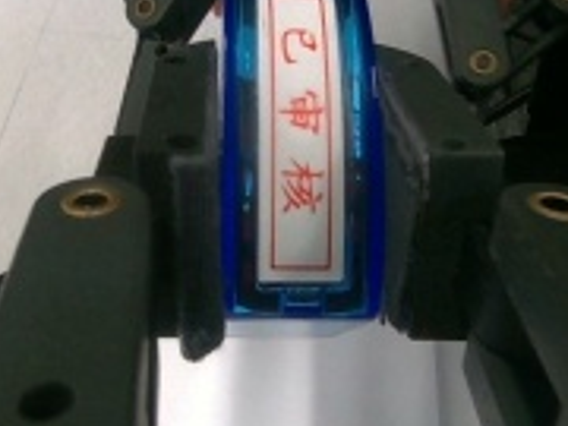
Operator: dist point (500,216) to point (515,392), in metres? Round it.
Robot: I'd say 0.02 metres.
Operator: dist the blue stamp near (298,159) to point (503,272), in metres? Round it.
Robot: I'd say 0.04 metres.
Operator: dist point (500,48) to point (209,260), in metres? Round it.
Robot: I'd say 0.08 metres.
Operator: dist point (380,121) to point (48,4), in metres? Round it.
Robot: I'd say 0.27 metres.
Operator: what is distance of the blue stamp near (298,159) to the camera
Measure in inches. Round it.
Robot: Depth: 4 inches.
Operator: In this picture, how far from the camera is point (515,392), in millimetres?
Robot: Looks like 78 millimetres.
